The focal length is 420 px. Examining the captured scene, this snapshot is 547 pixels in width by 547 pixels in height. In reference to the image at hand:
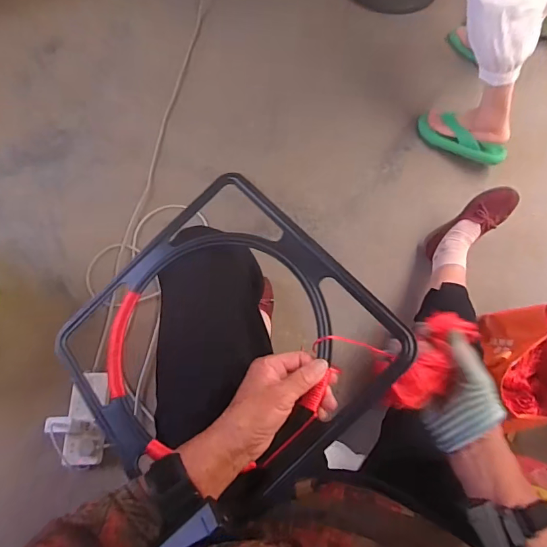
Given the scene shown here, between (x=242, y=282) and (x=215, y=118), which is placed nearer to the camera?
(x=242, y=282)

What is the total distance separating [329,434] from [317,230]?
79.0 cm

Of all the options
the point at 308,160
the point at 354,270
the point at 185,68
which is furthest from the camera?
the point at 185,68

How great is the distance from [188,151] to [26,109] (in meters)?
0.594

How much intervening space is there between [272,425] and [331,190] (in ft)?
3.073

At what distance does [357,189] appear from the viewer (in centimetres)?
123.8

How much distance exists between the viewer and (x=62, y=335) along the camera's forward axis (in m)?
0.563

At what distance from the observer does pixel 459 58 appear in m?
1.383

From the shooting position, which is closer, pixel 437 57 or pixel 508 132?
pixel 508 132

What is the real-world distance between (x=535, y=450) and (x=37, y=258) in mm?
1324

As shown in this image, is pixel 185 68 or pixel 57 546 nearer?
pixel 57 546

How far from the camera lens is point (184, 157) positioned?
1259mm

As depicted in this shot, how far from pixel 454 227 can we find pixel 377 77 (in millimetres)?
645

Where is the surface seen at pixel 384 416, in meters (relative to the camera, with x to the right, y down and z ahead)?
(0.178, 0.229, 0.681)

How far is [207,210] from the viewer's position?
1.158 m

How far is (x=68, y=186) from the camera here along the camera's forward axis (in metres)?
1.251

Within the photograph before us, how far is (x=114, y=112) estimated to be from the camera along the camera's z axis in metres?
1.324

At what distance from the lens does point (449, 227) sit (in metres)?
1.074

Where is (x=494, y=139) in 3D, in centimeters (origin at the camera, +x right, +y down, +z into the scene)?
(61.7, -37.4, 118.6)

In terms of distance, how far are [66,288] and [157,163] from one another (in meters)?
0.437

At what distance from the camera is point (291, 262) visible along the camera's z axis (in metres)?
0.501

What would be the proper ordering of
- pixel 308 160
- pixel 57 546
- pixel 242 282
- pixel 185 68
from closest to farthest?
pixel 57 546, pixel 242 282, pixel 308 160, pixel 185 68

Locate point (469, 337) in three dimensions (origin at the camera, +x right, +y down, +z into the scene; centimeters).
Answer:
(21.8, 7.2, 47.3)
